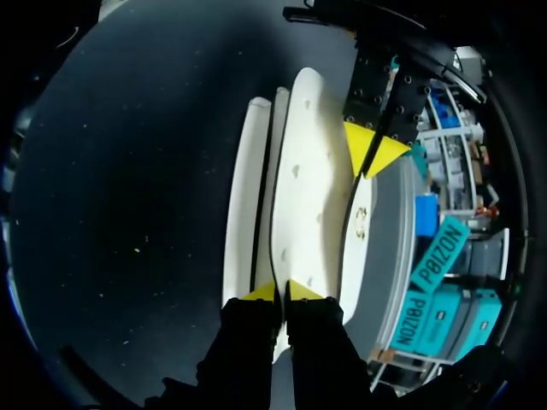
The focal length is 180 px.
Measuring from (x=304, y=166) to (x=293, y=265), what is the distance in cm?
6.8

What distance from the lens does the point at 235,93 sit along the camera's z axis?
128mm

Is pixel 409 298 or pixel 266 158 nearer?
pixel 266 158

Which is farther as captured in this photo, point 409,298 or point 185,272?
point 409,298

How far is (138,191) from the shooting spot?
0.283 feet

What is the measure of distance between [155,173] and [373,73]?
154mm

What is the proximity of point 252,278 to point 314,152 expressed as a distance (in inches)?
4.21

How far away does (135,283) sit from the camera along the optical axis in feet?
0.268

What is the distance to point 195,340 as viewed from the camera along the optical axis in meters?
0.104

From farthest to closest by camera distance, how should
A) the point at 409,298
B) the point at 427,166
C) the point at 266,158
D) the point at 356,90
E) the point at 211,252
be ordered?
1. the point at 427,166
2. the point at 409,298
3. the point at 266,158
4. the point at 211,252
5. the point at 356,90

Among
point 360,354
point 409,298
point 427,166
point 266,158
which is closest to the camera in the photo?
point 266,158

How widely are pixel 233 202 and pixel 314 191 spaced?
6.0cm

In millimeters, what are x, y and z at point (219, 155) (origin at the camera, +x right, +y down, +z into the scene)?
(-47, -42, 123)

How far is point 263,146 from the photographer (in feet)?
0.478

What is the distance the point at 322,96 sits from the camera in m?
0.131

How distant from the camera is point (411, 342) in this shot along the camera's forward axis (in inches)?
22.96

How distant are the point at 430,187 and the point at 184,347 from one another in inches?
108.67

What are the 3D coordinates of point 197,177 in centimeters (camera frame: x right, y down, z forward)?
(-5.8, -2.4, 11.3)

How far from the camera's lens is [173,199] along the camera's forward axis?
0.337 ft

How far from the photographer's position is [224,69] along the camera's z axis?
118 millimetres

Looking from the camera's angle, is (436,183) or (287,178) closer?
(287,178)

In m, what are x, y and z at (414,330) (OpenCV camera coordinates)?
(0.674, 0.609, 0.595)

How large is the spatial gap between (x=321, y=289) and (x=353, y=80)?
0.158 metres
